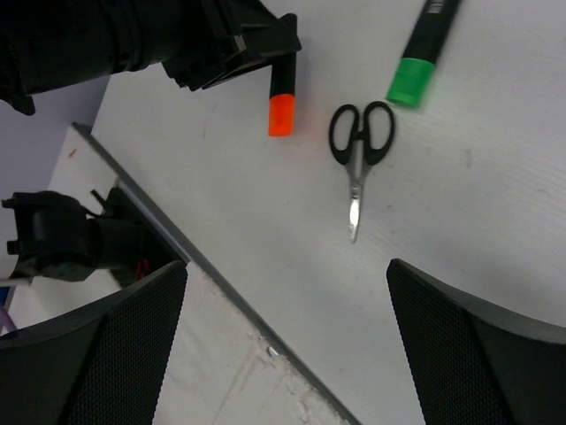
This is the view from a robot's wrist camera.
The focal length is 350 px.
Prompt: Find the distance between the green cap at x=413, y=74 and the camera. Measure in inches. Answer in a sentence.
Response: The range from the camera to the green cap at x=413, y=74 is 10.1 in.

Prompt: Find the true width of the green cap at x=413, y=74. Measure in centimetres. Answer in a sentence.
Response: The width across the green cap at x=413, y=74 works out to 2.4 cm.

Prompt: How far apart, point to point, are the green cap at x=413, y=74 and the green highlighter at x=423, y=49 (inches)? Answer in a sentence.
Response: The estimated distance from the green highlighter at x=423, y=49 to the green cap at x=413, y=74 is 0.8 in.

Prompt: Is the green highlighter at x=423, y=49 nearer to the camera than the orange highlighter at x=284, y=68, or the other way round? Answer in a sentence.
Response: Between the green highlighter at x=423, y=49 and the orange highlighter at x=284, y=68, the nearer to the camera turns out to be the green highlighter.

